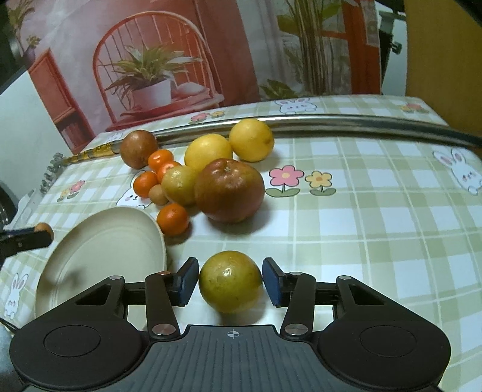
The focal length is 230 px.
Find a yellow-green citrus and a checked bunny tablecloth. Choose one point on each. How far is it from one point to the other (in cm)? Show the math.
Yellow-green citrus: pixel (230, 286), depth ≈ 12.4 cm
Checked bunny tablecloth: pixel (377, 226), depth ≈ 18.0 cm
Offset across the image ≈ 14.1 cm
Depth offset = 18.0 − 12.4 = 5.6 cm
Straight-line distance = √(offset across the image² + depth offset²) = √(14.1² + 5.6²) = 15.2 cm
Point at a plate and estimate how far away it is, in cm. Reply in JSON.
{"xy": [105, 247], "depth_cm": 24.3}
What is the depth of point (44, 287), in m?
0.201
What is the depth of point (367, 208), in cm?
19.7
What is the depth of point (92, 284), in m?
0.212
